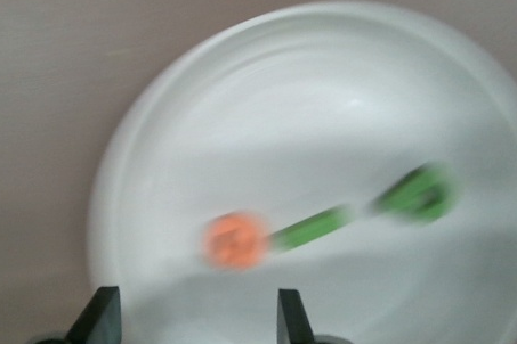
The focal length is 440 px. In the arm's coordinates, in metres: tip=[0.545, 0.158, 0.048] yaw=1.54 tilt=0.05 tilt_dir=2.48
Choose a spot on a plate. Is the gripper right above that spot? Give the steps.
Plate: at (378, 154)
Going straight down, the gripper lands at: (203, 268)
Error right in the picture ≈ 0.084 m
Error up in the picture ≈ 0.054 m
Picture right, in the arm's axes = (cos(yaw), sin(yaw)) = (cos(1.54), sin(1.54)) = (0.031, 1.000)
Picture up, in the arm's axes = (-sin(yaw), cos(yaw)) = (-1.000, 0.031)
Move = error right × picture right + error up × picture up = 0.084 × (0.031, 1.000) + 0.054 × (-1.000, 0.031) = (-0.051, 0.086) m
New position = tip + move = (0.545, 0.158) + (-0.051, 0.086) = (0.494, 0.244) m
Distance to move = √((-0.051)² + 0.086²) = 0.100 m
Lined up (within 0.02 m)? 0.100 ≥ 0.02, so no
